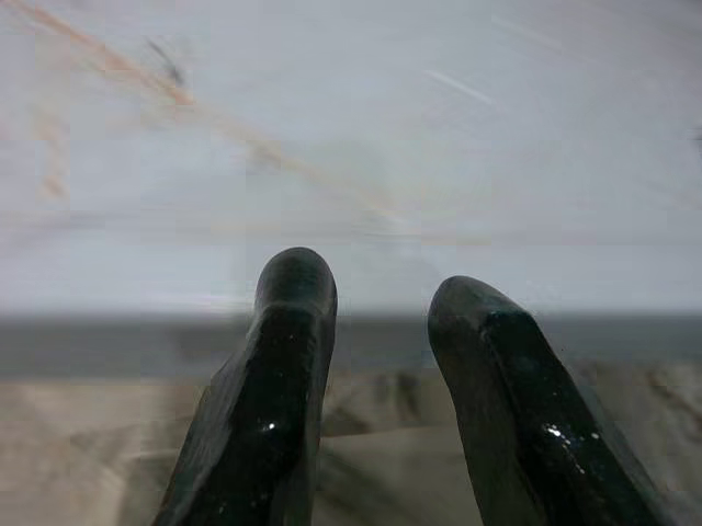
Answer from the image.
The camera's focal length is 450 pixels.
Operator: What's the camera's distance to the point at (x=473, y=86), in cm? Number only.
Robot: 20.8
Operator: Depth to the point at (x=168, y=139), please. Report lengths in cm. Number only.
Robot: 14.9
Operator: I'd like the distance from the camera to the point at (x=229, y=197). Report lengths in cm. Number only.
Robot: 13.8
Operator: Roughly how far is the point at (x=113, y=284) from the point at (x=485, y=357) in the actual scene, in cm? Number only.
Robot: 10.0
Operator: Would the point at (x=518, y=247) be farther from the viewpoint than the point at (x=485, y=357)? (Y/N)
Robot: Y
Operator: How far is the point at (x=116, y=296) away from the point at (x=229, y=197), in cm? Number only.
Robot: 4.3
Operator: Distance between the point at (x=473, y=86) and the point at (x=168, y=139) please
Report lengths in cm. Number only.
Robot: 13.8
